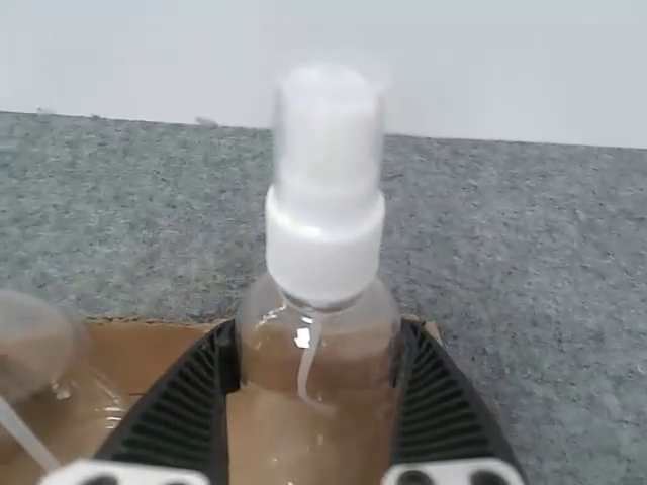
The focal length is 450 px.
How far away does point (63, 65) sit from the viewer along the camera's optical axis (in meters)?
0.350

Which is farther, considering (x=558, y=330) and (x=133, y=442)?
(x=558, y=330)

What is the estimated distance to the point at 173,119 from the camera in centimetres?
38.9

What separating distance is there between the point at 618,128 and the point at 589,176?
0.217 ft

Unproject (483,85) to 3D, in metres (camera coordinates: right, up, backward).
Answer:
(0.123, 0.128, -0.371)

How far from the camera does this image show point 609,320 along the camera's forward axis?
0.283 meters

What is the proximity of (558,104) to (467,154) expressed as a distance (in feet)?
0.300

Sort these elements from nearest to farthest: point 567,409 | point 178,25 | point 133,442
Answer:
point 133,442 → point 567,409 → point 178,25

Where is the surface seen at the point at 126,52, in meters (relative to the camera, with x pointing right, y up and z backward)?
(-0.156, 0.146, -0.348)

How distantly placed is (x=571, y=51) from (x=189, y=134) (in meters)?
0.306

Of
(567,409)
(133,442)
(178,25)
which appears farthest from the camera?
(178,25)

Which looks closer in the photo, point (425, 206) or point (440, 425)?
point (440, 425)

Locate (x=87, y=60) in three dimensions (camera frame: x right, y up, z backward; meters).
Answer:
(-0.187, 0.140, -0.349)

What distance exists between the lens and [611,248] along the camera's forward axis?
323mm

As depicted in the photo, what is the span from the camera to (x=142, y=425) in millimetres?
87

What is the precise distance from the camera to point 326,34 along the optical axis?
1.124ft

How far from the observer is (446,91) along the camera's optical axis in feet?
1.229

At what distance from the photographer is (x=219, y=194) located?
0.331 m

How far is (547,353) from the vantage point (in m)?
0.269

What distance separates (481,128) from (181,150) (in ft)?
0.831

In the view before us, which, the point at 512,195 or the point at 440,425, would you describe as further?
the point at 512,195

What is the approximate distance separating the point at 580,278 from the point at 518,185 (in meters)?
0.088

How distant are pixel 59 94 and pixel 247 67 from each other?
15.4 centimetres
